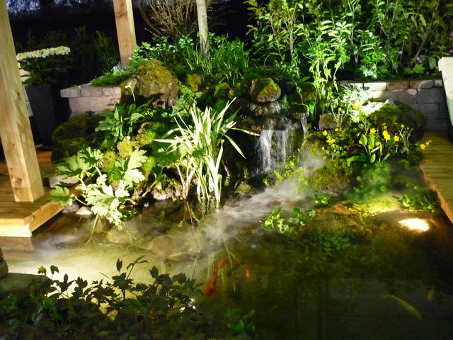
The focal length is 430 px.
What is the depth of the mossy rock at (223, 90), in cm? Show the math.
Edges: (214, 90), (231, 90)
True size ≈ 16.0 cm
Apparent size = 231 - 214 = 17 px
Depth = focal length · true size / apparent size = 430 · 16.0 / 17 = 404.7 cm
